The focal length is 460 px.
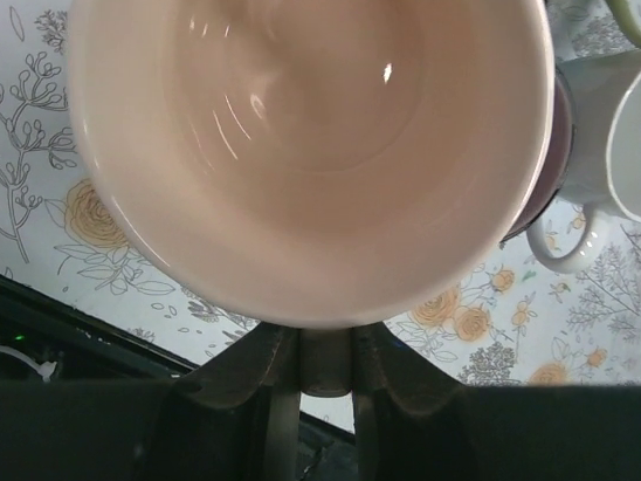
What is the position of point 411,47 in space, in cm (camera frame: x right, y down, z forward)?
(2.3, -4.8, 11.5)

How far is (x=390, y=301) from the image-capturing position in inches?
3.82

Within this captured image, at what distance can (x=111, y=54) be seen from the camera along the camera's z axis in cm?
9.2

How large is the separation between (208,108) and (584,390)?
0.11 meters

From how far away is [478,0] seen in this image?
92mm

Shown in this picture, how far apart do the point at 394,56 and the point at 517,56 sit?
1.48 inches

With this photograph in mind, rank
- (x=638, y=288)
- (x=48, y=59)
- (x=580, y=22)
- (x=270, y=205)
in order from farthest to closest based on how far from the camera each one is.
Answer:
1. (x=638, y=288)
2. (x=580, y=22)
3. (x=48, y=59)
4. (x=270, y=205)

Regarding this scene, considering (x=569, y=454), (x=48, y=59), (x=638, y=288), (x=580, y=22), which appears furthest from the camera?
(x=638, y=288)

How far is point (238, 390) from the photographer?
73 millimetres

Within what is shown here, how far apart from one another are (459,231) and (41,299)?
0.769 feet

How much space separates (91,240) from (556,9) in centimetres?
30.9

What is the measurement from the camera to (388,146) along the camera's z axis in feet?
0.41

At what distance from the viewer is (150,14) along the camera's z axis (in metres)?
0.10

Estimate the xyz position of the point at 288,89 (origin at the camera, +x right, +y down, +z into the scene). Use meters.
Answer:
(-0.009, -0.041, 0.127)

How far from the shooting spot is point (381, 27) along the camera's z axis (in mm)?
116

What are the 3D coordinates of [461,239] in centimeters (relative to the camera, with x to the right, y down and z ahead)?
(3.0, 0.0, 9.7)

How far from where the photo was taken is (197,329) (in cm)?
27.4

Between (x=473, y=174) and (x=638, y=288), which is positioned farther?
(x=638, y=288)

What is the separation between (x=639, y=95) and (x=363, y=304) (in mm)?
274

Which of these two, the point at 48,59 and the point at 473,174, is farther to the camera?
the point at 48,59

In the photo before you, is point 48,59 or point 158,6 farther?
point 48,59

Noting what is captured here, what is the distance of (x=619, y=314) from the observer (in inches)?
14.99

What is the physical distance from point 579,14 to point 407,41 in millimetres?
248
